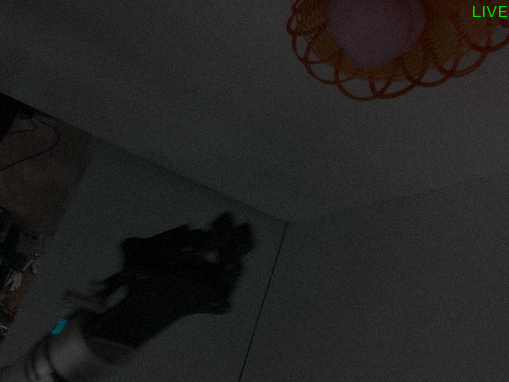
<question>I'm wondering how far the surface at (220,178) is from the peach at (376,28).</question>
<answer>21.7in</answer>
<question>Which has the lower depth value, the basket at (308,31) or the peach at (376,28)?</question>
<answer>the peach</answer>
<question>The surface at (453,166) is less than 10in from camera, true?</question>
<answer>no</answer>
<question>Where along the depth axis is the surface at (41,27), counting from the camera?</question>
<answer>21.6in</answer>
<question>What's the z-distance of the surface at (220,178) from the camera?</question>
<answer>32.8in</answer>
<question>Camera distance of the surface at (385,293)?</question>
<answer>23.9in</answer>
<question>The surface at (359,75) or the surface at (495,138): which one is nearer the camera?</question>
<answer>the surface at (359,75)</answer>
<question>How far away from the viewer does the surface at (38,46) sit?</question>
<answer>23.4in</answer>
